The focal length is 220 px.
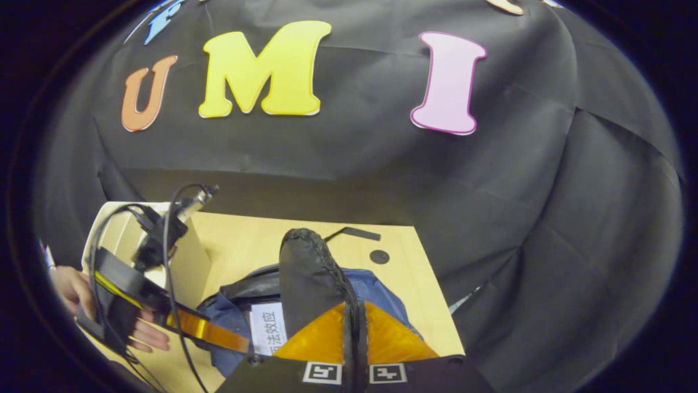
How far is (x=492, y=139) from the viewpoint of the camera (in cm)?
50.7

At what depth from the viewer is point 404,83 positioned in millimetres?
457

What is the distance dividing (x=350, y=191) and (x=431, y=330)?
17.82 inches

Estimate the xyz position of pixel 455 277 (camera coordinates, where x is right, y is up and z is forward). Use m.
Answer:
(0.439, -0.359, 0.782)

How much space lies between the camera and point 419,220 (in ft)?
2.197

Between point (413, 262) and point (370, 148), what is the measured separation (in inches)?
14.33

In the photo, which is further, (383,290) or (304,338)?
(383,290)

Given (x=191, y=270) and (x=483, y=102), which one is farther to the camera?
(x=483, y=102)

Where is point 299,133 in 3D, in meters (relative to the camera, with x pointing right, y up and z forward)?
(-0.123, 0.181, 0.536)

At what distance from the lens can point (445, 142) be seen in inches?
20.74

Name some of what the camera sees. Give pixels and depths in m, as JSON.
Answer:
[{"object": "cream bookshelf", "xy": [194, 267], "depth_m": 0.388}, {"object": "table", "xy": [398, 280], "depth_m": 0.510}]

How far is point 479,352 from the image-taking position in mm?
654

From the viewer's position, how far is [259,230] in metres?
0.643

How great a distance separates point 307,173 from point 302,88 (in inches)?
9.92

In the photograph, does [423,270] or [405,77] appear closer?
[405,77]

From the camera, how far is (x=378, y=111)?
49.8 cm

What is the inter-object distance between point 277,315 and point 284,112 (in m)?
0.521

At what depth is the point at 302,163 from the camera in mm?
576
